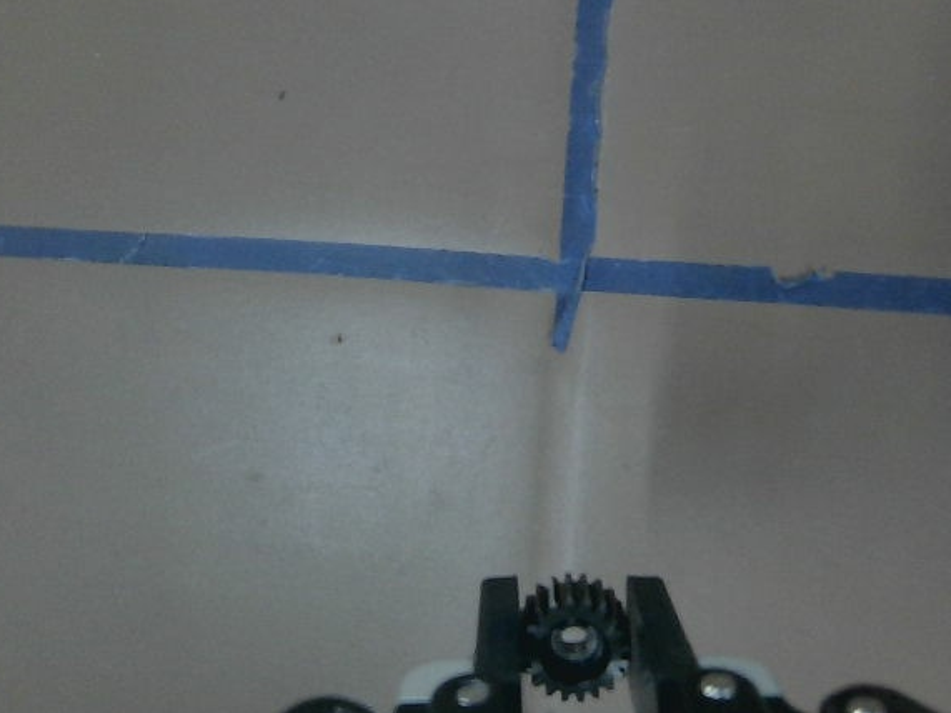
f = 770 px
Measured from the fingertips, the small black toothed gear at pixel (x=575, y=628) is 0.3 centimetres away.
